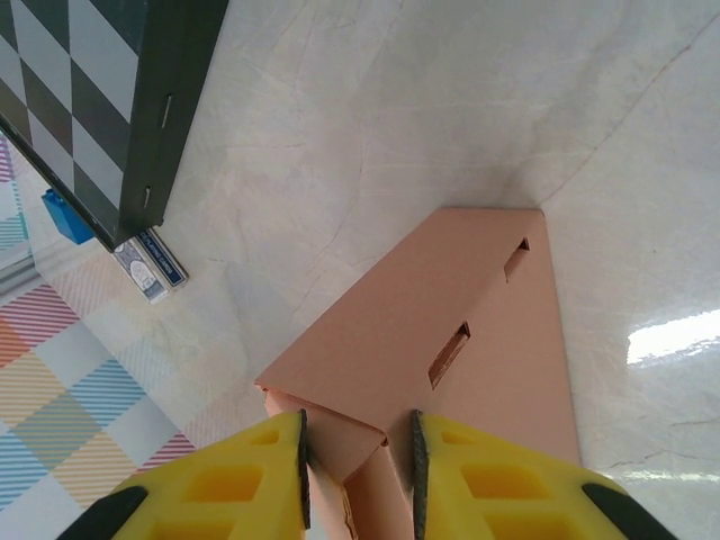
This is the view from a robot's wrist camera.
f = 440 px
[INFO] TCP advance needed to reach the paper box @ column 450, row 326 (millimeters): 23
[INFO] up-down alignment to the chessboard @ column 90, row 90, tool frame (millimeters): 58 up
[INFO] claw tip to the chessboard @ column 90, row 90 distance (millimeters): 203
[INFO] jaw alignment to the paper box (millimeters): 22 to the right; 13 up
